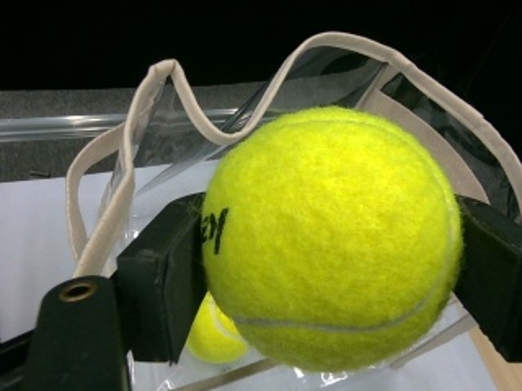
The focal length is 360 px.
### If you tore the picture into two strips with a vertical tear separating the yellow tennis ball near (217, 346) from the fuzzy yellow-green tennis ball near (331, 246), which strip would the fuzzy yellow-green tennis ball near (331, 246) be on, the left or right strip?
Right.

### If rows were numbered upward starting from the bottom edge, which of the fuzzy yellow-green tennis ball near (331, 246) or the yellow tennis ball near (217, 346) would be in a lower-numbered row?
The yellow tennis ball.

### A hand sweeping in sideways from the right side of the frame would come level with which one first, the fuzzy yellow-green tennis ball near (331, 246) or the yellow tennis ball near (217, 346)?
The fuzzy yellow-green tennis ball.

